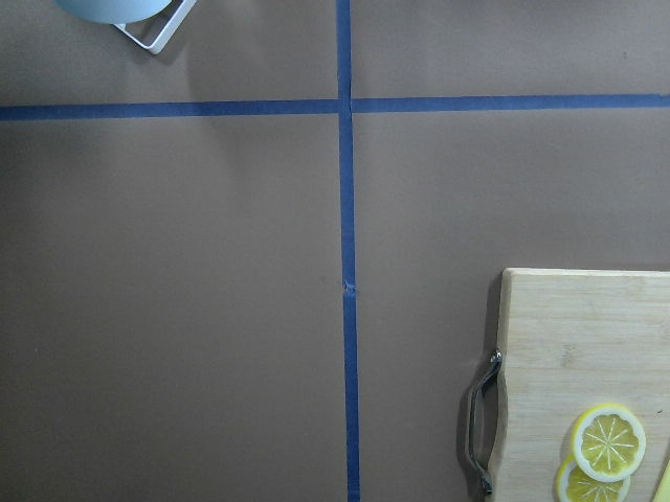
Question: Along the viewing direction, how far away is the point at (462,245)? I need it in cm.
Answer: 36.9 cm

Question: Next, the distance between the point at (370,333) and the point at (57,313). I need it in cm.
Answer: 23.8 cm

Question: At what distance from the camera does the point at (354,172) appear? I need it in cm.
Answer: 36.1 cm

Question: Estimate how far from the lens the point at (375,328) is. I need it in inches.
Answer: 14.8 in

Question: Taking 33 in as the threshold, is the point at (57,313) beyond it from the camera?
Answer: no

